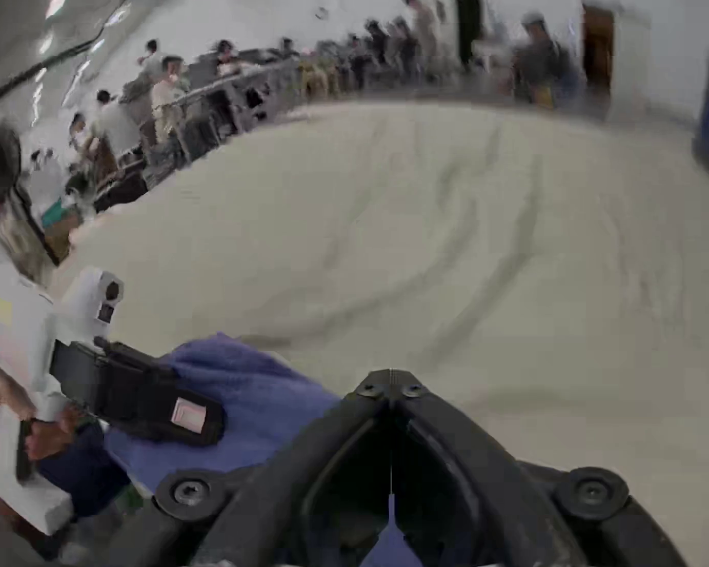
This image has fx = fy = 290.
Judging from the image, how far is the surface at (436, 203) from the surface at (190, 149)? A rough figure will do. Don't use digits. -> two hundred forty-eight centimetres
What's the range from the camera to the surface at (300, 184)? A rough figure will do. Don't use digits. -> sixty-four centimetres
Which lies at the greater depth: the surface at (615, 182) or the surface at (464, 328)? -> the surface at (615, 182)
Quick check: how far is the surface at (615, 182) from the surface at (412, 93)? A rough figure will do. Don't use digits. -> four hundred eight centimetres
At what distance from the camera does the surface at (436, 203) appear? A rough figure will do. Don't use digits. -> forty-nine centimetres
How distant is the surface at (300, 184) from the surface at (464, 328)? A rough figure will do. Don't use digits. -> fifty centimetres
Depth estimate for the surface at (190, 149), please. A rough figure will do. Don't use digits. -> two hundred eleven centimetres
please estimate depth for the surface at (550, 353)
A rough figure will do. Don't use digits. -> twenty-six centimetres
